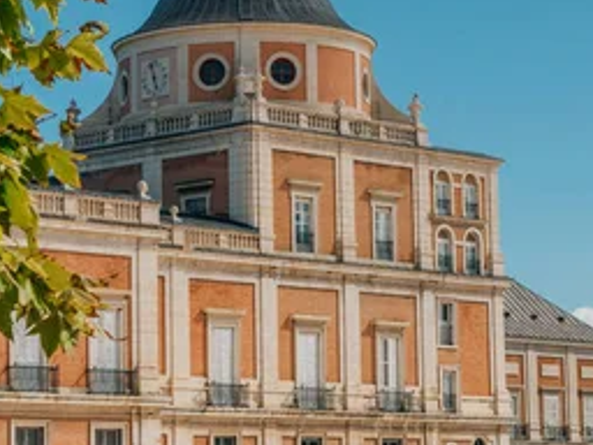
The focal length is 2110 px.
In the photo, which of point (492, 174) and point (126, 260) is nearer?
point (126, 260)

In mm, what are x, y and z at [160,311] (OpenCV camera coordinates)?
(-3786, 2491, 58975)

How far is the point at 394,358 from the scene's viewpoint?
6600 cm

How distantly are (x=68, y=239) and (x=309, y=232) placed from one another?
37.4 feet

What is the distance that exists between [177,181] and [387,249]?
707cm

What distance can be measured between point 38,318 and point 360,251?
57980 millimetres

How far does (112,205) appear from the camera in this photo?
5575 cm

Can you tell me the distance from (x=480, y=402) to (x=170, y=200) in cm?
1265

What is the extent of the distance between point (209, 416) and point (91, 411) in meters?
5.78

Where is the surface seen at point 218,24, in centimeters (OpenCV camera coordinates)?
(-241, -615, 6537)

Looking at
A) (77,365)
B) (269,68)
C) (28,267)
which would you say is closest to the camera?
(28,267)

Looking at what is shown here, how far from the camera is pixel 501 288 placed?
6955 centimetres

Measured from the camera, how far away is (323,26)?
66.2 m

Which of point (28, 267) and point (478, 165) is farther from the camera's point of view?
point (478, 165)

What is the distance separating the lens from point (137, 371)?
56.6 m

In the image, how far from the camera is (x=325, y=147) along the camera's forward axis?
64.2 m

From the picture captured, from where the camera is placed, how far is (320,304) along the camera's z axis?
209ft

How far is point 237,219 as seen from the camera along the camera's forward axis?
6247 centimetres

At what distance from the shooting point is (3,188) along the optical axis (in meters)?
7.41

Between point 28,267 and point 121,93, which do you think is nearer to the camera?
point 28,267

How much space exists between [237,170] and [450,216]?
28.5 ft

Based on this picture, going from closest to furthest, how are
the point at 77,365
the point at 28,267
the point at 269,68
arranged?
the point at 28,267
the point at 77,365
the point at 269,68

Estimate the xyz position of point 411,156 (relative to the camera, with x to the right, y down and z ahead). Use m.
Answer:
(3.62, -2.09, 66.63)
